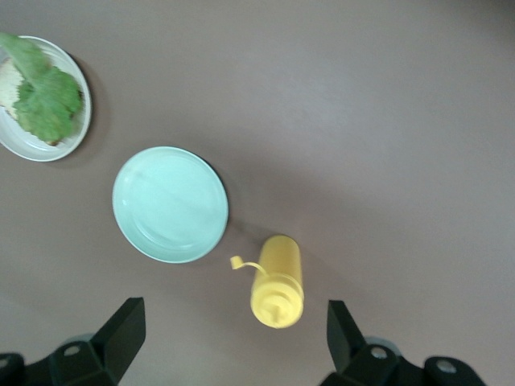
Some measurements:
Input: Farther one, the mint-green plate or the yellow bottle?
Output: the mint-green plate
Input: Distance of the crinkled green lettuce leaf located at <49, 92> relative to the yellow bottle located at <278, 293>? Round it.
Output: around 19 in
Input: Camera distance of the crinkled green lettuce leaf located at <49, 92>? Round it.
Output: around 19 in
Input: how wide would u say the mint-green plate is
Round it.
Output: around 8 in
